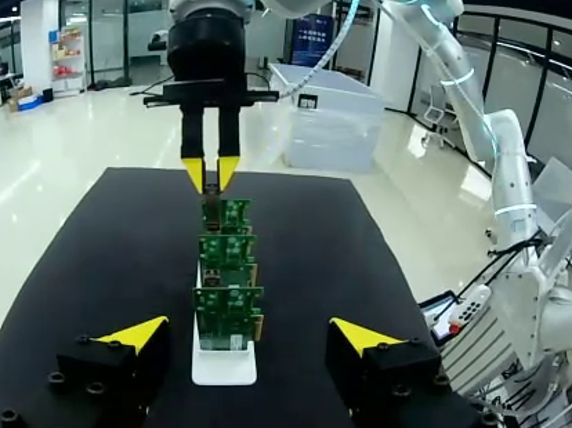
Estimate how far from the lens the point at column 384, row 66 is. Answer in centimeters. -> The camera is 473.8cm from the point at column 384, row 66.
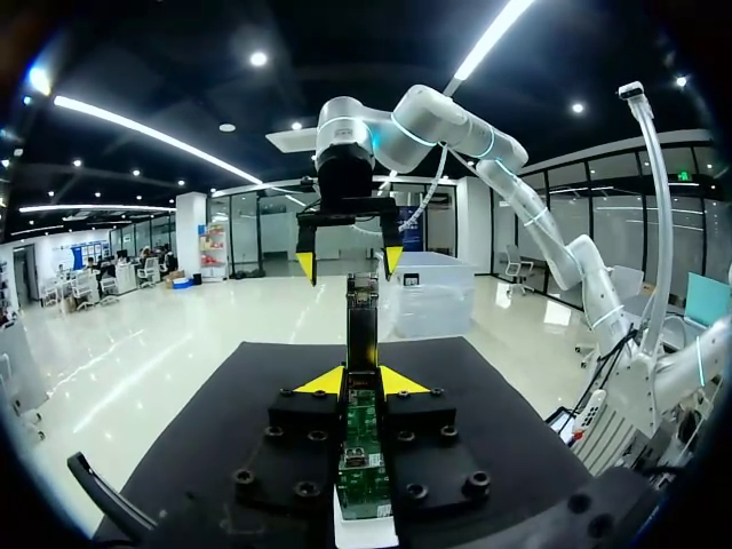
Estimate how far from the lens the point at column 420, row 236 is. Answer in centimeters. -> The camera is 515.8cm from the point at column 420, row 236.
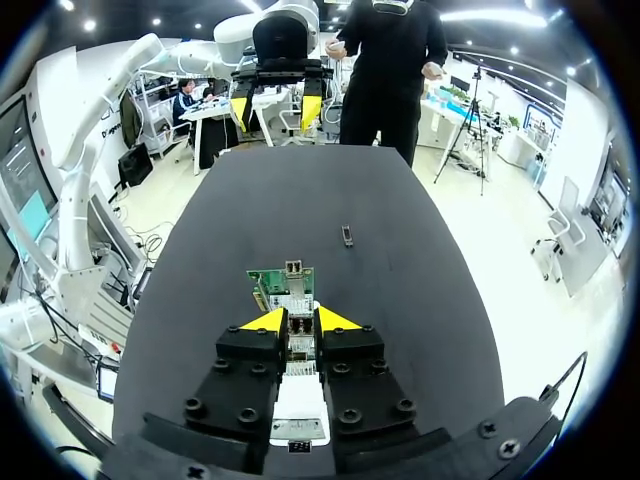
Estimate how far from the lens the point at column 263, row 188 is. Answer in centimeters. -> The camera is 55.4cm from the point at column 263, row 188.
